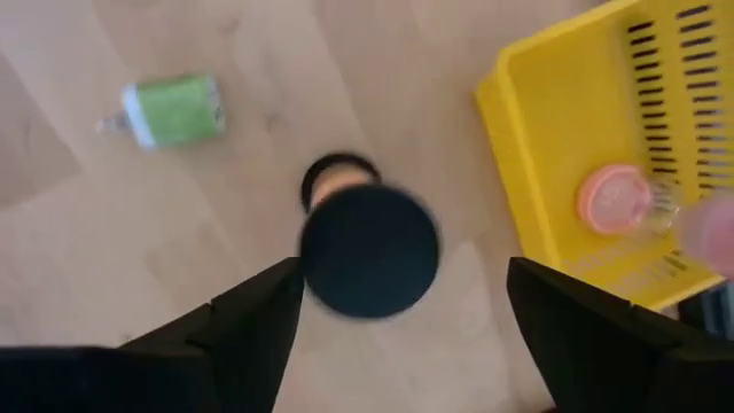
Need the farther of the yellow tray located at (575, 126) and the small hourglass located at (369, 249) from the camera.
yellow tray
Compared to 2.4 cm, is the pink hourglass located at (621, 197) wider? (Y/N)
Y
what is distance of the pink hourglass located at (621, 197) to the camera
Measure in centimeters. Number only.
20.7
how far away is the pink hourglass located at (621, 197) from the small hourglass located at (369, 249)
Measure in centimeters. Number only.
17.9
